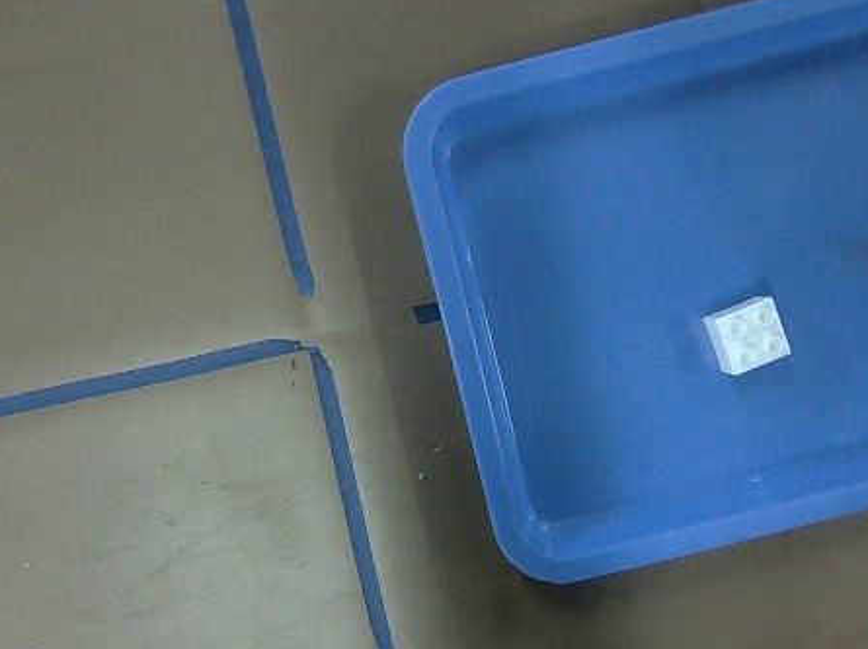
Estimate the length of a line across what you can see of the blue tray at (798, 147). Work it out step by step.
True size ≈ 27.0 cm
Edges: (697, 17), (823, 520)
Apparent size = sqrt((823 - 697)^2 + (520 - 17)^2) = 519 px
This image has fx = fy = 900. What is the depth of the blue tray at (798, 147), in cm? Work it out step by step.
Depth = focal length * true size / apparent size = 900 * 27.0 / 519 = 46.8 cm
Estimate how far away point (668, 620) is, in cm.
52.0
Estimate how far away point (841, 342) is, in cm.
50.1
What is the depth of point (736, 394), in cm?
50.4
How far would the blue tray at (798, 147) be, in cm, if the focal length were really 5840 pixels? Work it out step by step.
Depth = focal length * true size / apparent size = 5840 * 27.0 / 519 = 303.8 cm
